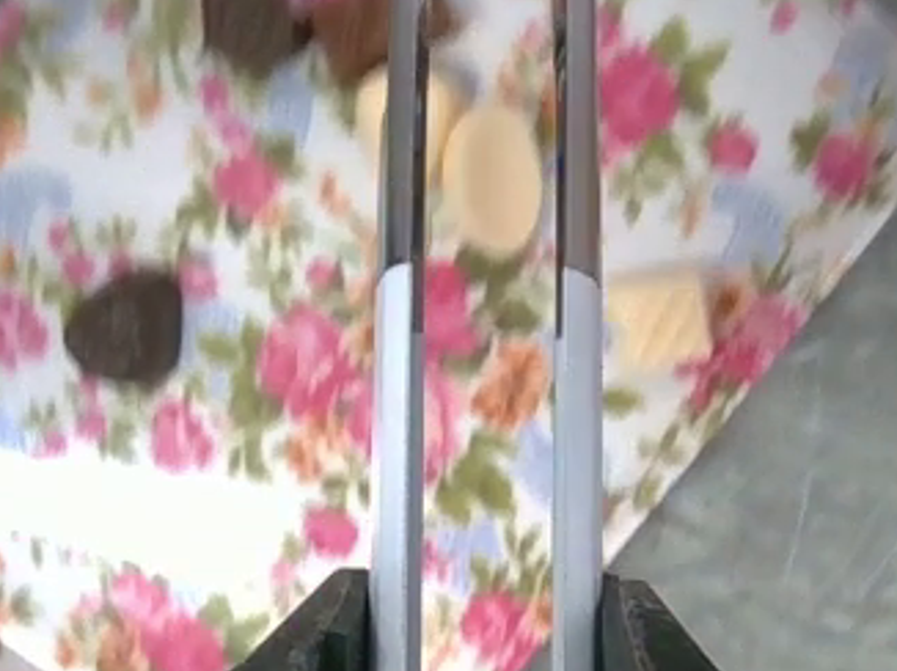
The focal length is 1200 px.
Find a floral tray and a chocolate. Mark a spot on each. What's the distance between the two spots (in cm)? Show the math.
Floral tray: pixel (78, 529), depth ≈ 33.9 cm
Chocolate: pixel (127, 317), depth ≈ 31.5 cm
Offset across the image ≈ 6.2 cm
Depth offset = 33.9 − 31.5 = 2.4 cm
Straight-line distance = √(offset across the image² + depth offset²) = √(6.2² + 2.4²) = 6.6 cm
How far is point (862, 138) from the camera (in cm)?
32.8
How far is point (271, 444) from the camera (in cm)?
33.6
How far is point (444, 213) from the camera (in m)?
0.33
